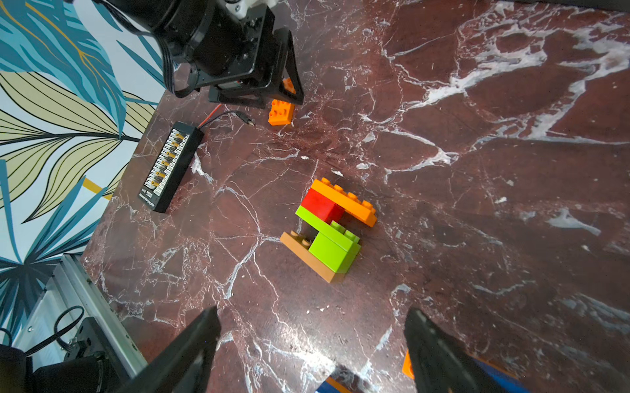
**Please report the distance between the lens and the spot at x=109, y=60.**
Approx. 46.4 cm.

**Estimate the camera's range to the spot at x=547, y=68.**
Approx. 18.8 cm.

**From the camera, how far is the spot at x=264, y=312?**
Approx. 23.8 cm.

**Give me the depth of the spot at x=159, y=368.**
Approx. 6.4 cm.

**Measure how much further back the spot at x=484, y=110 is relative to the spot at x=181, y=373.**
Approx. 13.1 cm.

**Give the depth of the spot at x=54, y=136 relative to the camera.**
Approx. 42.9 cm.

